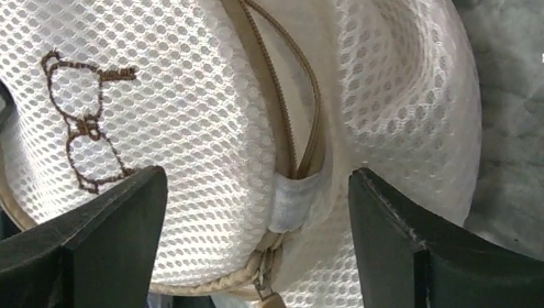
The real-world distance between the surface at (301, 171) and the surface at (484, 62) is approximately 6 centimeters.
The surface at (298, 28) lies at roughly 14 centimeters from the camera.
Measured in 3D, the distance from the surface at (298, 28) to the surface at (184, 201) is 7 centimeters.
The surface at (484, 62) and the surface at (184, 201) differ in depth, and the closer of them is the surface at (484, 62).
